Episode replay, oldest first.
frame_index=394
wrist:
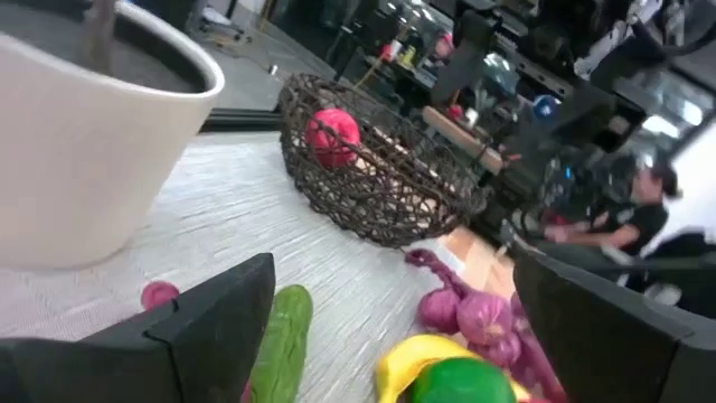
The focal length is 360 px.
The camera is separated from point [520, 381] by 36.7 centimeters.
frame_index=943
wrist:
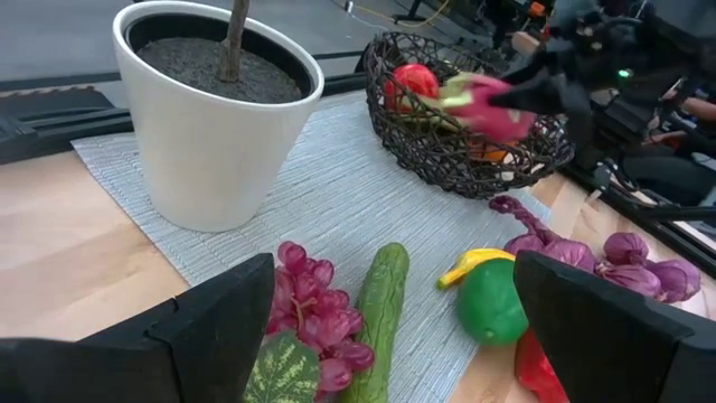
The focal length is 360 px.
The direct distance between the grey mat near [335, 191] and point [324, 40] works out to 302.5 centimeters.
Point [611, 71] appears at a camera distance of 35.8 centimeters.
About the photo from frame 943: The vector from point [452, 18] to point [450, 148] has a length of 471.6 centimeters.
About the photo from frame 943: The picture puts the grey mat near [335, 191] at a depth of 40.0 centimeters.
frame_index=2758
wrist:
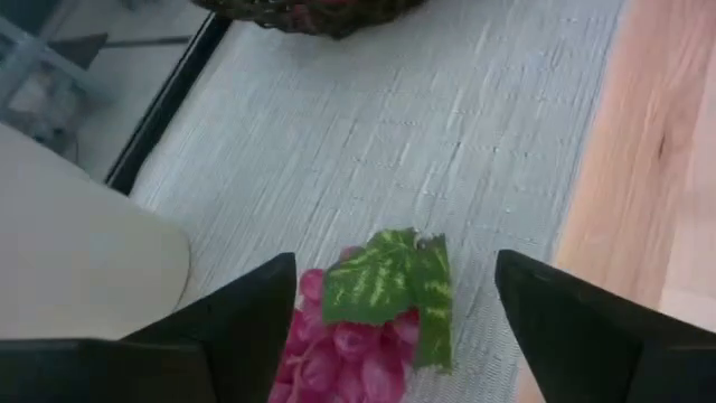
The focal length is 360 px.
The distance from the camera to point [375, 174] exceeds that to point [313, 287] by 4.9 centimeters.
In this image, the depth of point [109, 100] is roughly 244.9 centimeters.
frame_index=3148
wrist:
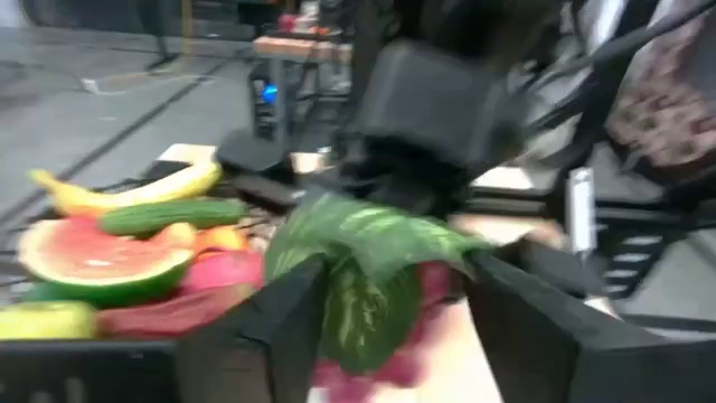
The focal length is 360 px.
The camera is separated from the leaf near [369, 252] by 10.9 centimeters.
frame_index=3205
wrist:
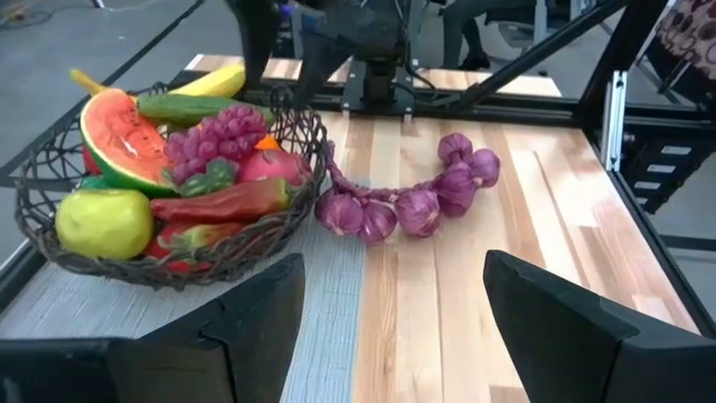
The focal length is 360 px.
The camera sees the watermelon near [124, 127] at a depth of 37.3 centimeters.
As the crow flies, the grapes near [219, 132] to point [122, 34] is 356.6 centimeters.
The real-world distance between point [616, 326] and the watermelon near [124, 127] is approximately 43.8 centimeters.
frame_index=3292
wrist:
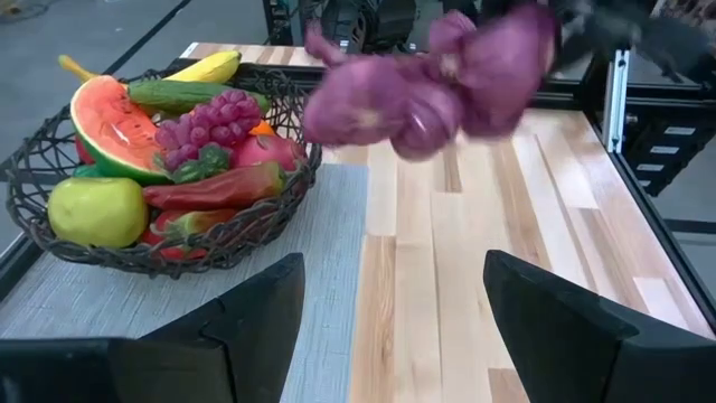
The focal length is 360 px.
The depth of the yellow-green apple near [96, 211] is 30.6 centimeters.
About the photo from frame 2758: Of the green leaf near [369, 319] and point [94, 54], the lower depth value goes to the green leaf near [369, 319].
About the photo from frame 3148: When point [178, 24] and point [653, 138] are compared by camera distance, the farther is point [178, 24].
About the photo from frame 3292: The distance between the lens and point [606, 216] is 46.8 centimeters.
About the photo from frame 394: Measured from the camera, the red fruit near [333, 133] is 36.4 centimeters away.
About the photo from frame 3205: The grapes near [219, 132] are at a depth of 37.3 centimeters.
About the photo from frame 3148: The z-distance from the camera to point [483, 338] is 9.4 centimeters.
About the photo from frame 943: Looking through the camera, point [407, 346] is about 30.0 centimeters away.
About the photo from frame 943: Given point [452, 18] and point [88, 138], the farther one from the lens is point [452, 18].
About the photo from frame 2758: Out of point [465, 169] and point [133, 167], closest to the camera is point [465, 169].
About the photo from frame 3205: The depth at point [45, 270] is 40.1 centimeters.
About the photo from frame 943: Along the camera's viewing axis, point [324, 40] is 307.5 centimeters out.
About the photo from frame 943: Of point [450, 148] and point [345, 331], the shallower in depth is point [345, 331].
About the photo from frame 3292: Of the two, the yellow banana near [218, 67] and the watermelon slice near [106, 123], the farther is the yellow banana.
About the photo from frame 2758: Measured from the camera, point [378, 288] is 14.7 centimeters away.
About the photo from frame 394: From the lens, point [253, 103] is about 308.1 centimeters away.
